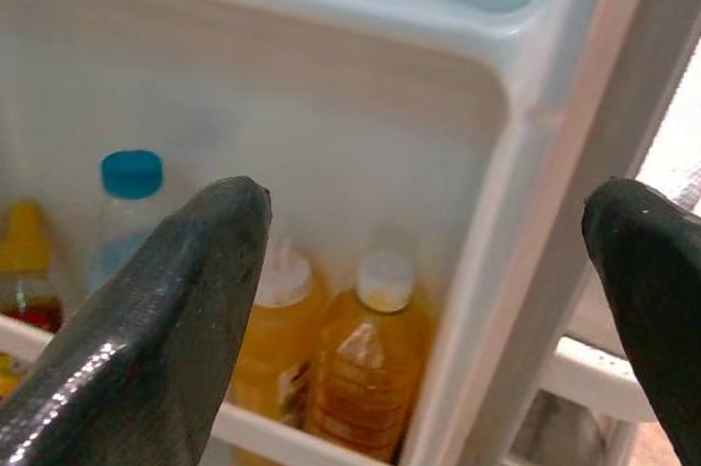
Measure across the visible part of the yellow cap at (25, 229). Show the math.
True size ≈ 4.8 cm
Opposite edges: (25, 200), (25, 271)
Size in pixels = 271 - 200 = 71 px
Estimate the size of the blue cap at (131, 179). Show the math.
True size ≈ 2.6 cm
Opposite edges: (131, 150), (131, 198)
Size in pixels = 198 - 150 = 48 px
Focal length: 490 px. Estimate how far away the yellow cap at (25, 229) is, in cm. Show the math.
Distance from the camera = focal length · true size / size in pixels = 490 · 4.8 / 71 = 33.1 cm
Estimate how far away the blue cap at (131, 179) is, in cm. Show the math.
Distance from the camera = focal length · true size / size in pixels = 490 · 2.6 / 48 = 26.5 cm
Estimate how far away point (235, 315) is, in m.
0.081
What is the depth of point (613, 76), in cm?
15.0
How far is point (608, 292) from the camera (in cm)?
9.1
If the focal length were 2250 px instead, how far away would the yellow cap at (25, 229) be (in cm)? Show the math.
Distance from the camera = focal length · true size / size in pixels = 2250 · 4.8 / 71 = 152.1 cm
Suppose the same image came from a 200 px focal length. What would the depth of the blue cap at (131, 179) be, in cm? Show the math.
Distance from the camera = focal length · true size / size in pixels = 200 · 2.6 / 48 = 10.8 cm
